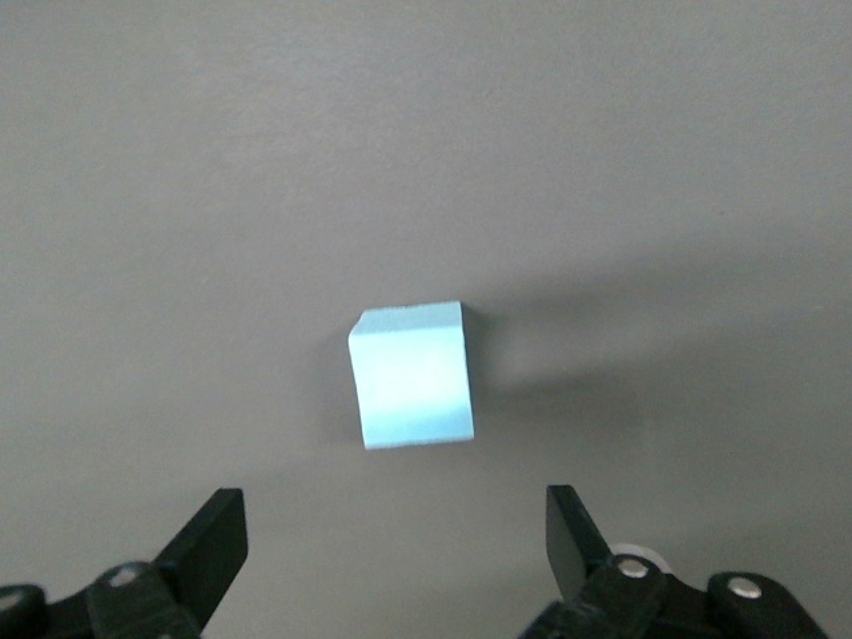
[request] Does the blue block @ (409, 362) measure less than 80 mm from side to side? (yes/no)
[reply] yes
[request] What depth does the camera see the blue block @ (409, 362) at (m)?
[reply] approx. 0.252 m
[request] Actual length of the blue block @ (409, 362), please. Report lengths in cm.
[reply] approx. 7.8 cm
